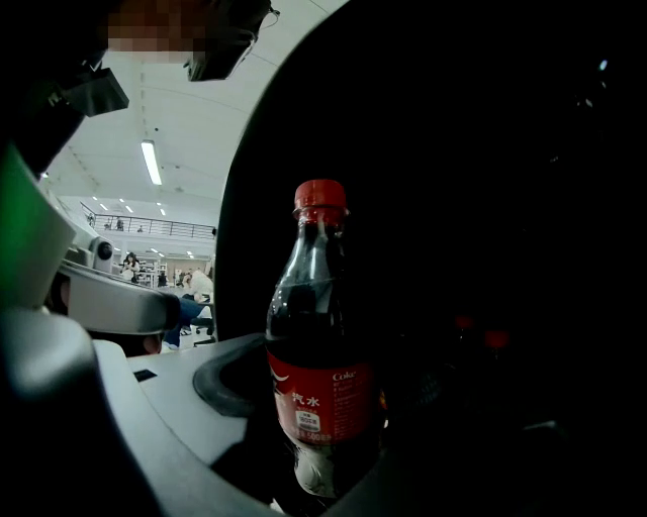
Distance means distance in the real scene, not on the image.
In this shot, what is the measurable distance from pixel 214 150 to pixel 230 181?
9.462 ft

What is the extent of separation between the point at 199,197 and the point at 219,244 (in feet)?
13.947

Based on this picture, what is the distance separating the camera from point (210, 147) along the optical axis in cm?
174.2

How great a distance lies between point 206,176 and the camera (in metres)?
2.349

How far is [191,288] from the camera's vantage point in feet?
5.985

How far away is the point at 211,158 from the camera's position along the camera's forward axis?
1.952 metres

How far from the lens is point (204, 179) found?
2415mm

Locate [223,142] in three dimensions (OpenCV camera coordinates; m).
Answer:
(-1.539, -1.744, 1.725)

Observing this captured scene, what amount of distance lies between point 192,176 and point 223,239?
3.663 m

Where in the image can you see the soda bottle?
(318, 304)

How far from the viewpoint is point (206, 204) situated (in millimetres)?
3065

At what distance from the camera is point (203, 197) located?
2.974 metres

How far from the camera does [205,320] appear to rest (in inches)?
50.84

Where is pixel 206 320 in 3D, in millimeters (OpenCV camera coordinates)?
(-1247, 655, 1297)
